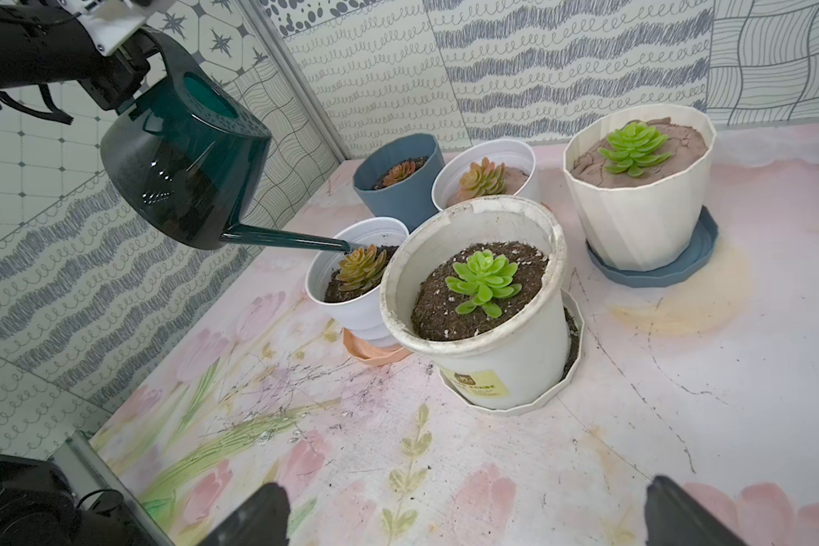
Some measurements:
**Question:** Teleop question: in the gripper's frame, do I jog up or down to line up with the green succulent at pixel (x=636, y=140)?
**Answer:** Up

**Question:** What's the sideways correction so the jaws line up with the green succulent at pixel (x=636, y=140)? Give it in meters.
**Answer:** 0.167m right

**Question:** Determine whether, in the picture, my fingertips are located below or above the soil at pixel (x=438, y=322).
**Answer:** Below

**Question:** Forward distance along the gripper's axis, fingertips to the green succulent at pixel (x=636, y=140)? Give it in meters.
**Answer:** Approximately 0.325m

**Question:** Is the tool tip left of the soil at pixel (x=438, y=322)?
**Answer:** No

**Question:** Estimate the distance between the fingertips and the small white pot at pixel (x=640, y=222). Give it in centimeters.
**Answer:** Approximately 32.8cm

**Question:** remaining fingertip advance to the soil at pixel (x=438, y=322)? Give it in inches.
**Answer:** Approximately 8.9in

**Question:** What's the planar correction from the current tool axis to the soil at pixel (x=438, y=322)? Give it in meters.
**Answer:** 0.023m left / 0.092m down

